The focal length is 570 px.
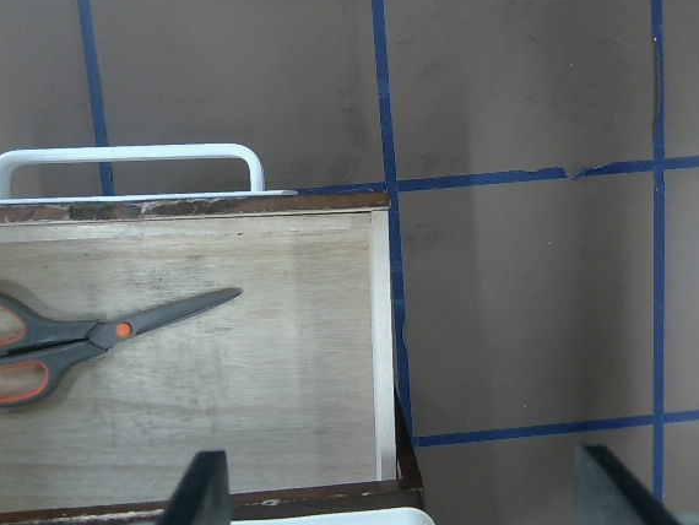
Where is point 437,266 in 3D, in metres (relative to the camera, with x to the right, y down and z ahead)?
(0.079, 0.004, 0.509)

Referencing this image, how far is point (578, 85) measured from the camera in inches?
19.09

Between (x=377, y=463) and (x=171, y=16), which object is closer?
(x=377, y=463)

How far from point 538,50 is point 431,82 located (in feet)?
0.317

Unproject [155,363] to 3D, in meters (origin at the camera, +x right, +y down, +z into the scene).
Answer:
(-0.131, 0.068, 0.386)

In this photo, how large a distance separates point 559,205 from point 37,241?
414 mm

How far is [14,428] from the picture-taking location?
1.275ft

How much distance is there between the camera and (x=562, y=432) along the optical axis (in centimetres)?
53.7

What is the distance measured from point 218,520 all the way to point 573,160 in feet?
1.480

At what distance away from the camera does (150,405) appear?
0.389 meters

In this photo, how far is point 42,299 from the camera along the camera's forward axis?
0.379 m

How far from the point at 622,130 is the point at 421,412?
1.023 feet

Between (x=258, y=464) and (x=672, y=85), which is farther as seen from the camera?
(x=672, y=85)

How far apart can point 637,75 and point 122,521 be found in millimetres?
513

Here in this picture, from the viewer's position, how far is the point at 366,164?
0.494 m

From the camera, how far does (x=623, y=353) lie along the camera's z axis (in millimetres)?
525

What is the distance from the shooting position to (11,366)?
375 millimetres

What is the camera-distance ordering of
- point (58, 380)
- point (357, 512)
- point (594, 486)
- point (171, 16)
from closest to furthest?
point (594, 486) → point (357, 512) → point (58, 380) → point (171, 16)

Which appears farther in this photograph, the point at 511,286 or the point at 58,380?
the point at 511,286

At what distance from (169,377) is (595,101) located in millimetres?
413

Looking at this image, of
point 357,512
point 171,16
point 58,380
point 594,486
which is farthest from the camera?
point 171,16

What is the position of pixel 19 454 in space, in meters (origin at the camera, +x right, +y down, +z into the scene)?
(-0.225, 0.131, 0.391)

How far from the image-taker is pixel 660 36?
0.479m
